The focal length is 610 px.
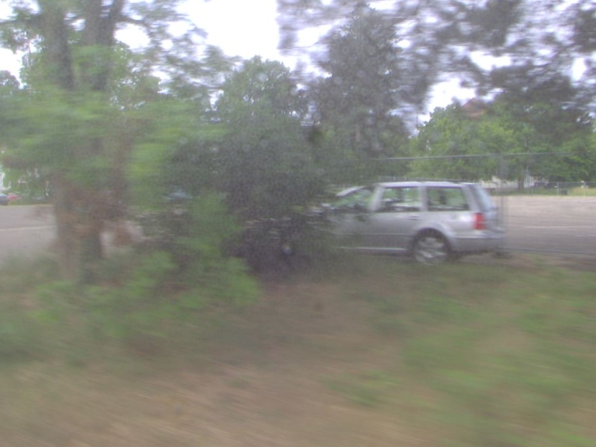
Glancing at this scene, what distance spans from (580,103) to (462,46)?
451 centimetres

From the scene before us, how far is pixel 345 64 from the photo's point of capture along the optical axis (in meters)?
8.40

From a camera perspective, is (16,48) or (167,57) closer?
(16,48)

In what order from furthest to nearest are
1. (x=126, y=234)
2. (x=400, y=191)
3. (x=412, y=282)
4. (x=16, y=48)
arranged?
(x=400, y=191) > (x=412, y=282) > (x=126, y=234) > (x=16, y=48)

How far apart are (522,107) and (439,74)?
617 centimetres

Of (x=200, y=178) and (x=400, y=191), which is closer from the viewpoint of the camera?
(x=200, y=178)

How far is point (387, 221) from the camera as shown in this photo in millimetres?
10492

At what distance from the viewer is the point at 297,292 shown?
746 cm

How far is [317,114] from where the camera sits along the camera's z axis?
7.77 metres

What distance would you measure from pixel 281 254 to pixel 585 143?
5923 mm

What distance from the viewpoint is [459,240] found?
1003 cm

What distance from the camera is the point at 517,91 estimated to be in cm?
1210

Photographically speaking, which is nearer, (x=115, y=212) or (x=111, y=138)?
(x=111, y=138)

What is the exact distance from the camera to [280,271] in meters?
8.24

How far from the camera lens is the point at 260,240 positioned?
7.67m

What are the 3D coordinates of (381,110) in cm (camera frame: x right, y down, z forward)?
(105, -136, 764)

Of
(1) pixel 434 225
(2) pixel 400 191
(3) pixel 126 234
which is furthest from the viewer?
(2) pixel 400 191

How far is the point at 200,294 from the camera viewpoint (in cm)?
747

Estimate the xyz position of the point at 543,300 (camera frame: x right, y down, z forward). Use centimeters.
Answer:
(269, 81, 688)

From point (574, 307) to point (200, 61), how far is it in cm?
628

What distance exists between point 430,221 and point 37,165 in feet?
23.7

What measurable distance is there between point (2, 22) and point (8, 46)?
15cm

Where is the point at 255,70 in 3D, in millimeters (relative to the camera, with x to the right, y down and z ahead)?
(-757, -2607, 10581)
